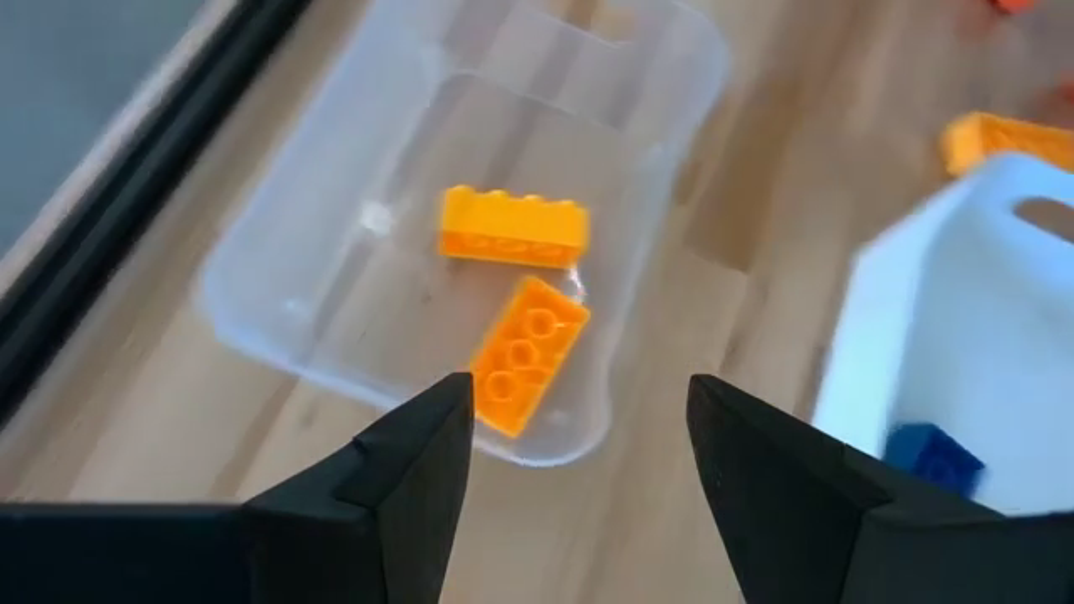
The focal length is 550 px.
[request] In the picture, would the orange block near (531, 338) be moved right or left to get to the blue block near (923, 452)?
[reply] right
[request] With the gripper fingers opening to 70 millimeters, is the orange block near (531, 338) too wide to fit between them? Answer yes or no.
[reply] no
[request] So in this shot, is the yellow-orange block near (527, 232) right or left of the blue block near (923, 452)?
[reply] left
